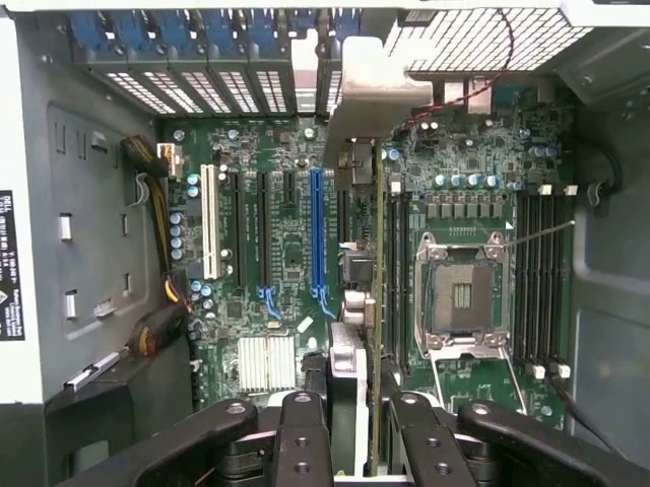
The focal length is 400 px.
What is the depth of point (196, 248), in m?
0.31
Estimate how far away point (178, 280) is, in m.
0.29
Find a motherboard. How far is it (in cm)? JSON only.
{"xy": [269, 238], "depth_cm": 31.1}
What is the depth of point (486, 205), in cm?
31.1
